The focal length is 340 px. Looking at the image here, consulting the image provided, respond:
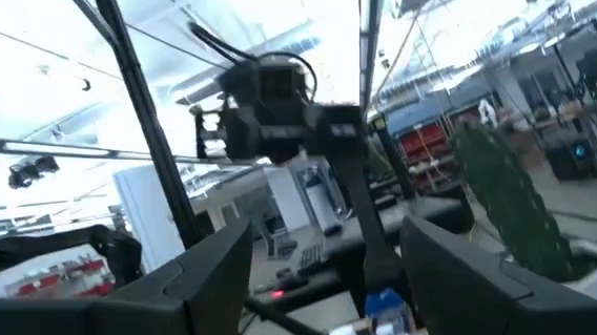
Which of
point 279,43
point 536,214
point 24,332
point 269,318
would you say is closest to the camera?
point 24,332

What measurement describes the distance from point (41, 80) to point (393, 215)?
11.846 ft

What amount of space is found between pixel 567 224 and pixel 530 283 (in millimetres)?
4149

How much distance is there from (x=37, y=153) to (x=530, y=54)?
239.25 inches

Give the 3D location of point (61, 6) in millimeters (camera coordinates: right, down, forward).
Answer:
(-1896, -1286, 2675)

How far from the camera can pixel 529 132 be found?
466.3 cm

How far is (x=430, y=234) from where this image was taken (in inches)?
3.41

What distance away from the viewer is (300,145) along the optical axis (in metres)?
0.386

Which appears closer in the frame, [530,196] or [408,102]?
[530,196]

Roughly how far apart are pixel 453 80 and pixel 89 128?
490.5 centimetres

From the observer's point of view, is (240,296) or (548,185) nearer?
(240,296)

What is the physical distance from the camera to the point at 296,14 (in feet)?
12.248

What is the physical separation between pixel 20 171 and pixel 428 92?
18.542 ft

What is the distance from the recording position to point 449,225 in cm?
107.0

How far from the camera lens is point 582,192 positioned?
12.878 feet

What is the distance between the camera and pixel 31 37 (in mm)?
2792

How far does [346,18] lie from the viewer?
12.764 ft

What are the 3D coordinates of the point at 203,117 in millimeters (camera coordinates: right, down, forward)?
(-105, -56, 373)

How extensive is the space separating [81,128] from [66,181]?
88.8cm

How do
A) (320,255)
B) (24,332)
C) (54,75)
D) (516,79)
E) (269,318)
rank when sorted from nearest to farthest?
(24,332), (269,318), (320,255), (54,75), (516,79)

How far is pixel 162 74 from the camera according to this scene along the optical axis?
12.734ft

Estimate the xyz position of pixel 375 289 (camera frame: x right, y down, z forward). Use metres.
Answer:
(0.143, 0.225, 0.621)
